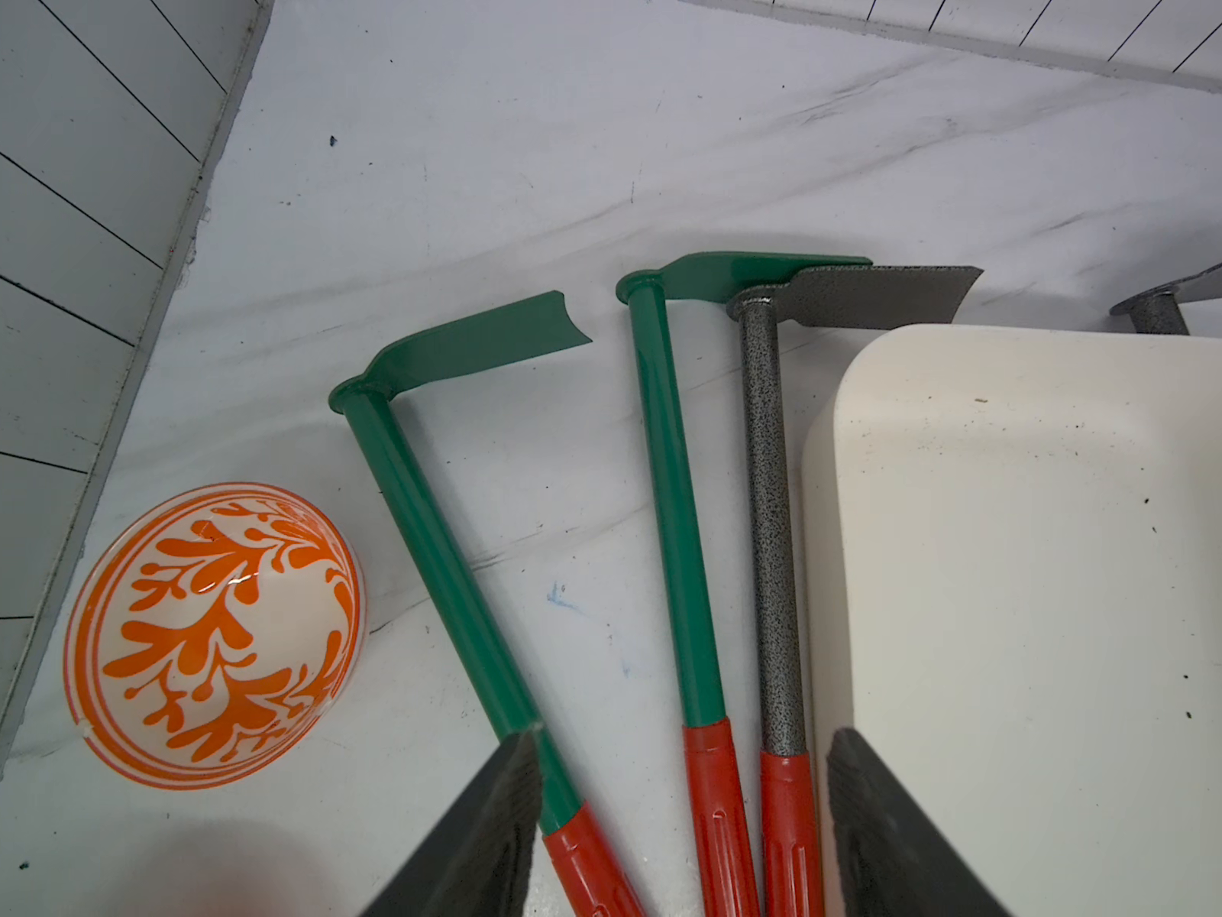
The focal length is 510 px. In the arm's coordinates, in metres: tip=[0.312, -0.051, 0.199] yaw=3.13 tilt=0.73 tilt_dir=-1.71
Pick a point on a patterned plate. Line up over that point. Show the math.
Patterned plate: pixel (214, 636)
Spot straight below the gripper: (623, 657)
Error right in the image ~ -0.195 m
Error up in the image ~ 0.013 m
Image right, in the arm's axes = (cos(yaw), sin(yaw)) = (cos(3.13), sin(3.13)) = (-1.000, 0.012)
Image up, in the arm's axes = (-sin(yaw), cos(yaw)) = (-0.012, -1.000)
Move = error right * image right + error up * image up = -0.195 * (-1.000, 0.012) + 0.013 * (-0.012, -1.000) = (0.195, -0.015) m
Goal = tip + move = (0.312, -0.051) + (0.195, -0.015) = (0.507, -0.066) m
Distance to move = sqrt(0.195**2 + (-0.015)**2) = 0.196 m
Lined up before the move (within 0.02 m)? 0.196 >= 0.02, so no
